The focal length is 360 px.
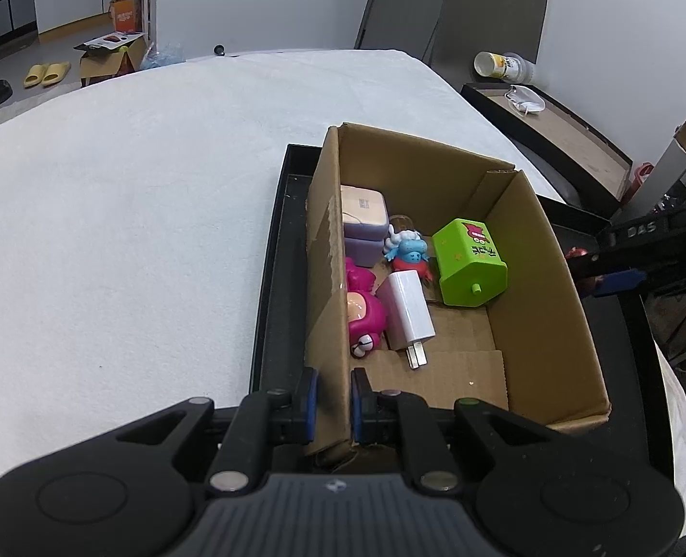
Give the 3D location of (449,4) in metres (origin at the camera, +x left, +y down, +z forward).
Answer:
(-0.226, -0.581, 0.573)

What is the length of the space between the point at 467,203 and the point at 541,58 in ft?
2.89

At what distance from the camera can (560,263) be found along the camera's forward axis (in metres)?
0.20

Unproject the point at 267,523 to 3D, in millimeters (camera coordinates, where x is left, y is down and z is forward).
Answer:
(12, 38, 46)

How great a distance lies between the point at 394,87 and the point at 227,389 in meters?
0.48

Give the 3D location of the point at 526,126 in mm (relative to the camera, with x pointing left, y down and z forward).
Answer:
(-311, -259, 515)

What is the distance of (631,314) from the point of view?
1.068 ft

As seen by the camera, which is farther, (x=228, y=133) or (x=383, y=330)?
(x=228, y=133)

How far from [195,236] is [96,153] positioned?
0.18 meters

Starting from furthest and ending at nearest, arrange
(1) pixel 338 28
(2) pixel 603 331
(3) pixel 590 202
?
(1) pixel 338 28 > (3) pixel 590 202 > (2) pixel 603 331

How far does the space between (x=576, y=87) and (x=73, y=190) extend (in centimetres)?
108.5

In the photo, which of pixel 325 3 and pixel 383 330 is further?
pixel 325 3

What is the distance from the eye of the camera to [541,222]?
224 mm

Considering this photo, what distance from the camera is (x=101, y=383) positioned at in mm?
191

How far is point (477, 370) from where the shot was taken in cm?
24.2

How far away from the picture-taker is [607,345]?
308mm

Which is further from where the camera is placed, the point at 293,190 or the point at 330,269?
the point at 293,190

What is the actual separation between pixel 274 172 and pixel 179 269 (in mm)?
136

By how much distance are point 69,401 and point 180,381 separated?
0.275 feet

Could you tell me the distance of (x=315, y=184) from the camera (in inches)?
9.43

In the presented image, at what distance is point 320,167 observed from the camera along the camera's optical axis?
227 millimetres

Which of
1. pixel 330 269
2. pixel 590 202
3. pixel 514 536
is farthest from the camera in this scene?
pixel 590 202

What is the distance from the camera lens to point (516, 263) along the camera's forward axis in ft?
0.82
